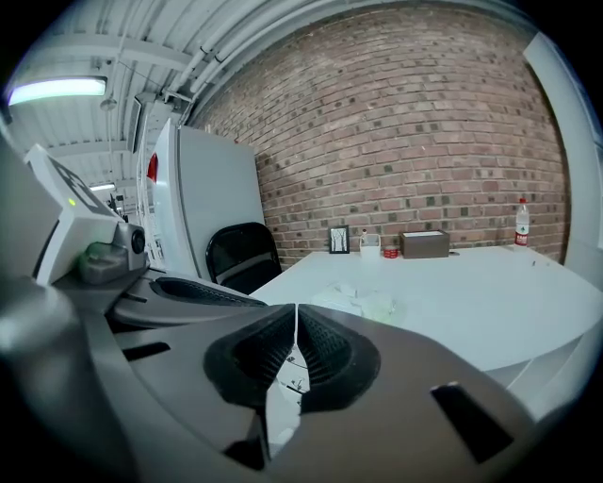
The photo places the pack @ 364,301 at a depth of 24 centimeters.
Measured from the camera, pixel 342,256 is 70 centimeters away.
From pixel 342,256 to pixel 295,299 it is 38 centimeters.
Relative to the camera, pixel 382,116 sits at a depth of 51 centimeters.
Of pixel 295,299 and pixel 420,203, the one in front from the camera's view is pixel 295,299.
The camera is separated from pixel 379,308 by 23 centimeters.
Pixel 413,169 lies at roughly 51 centimeters from the camera.
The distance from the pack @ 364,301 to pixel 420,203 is 59 centimeters.
